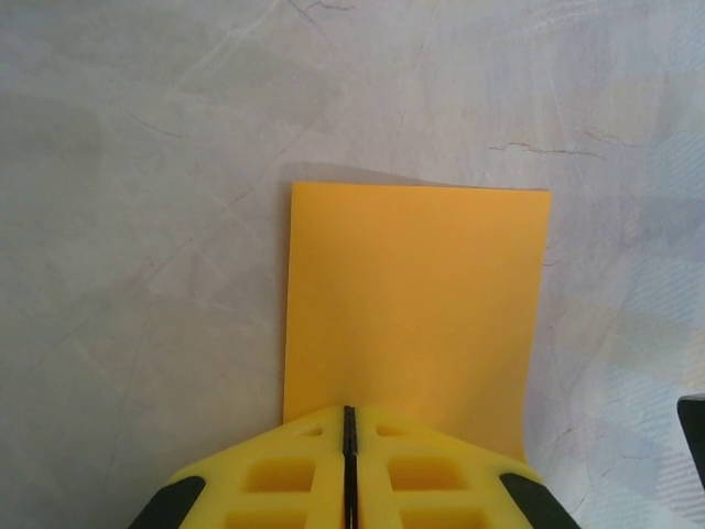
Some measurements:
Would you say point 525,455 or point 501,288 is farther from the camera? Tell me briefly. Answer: That would be point 525,455.
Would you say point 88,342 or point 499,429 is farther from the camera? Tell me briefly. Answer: That would be point 499,429.
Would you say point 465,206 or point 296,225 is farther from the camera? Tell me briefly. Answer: That would be point 465,206.
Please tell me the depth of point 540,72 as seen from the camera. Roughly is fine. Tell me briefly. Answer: The camera is 122 mm from point 540,72.
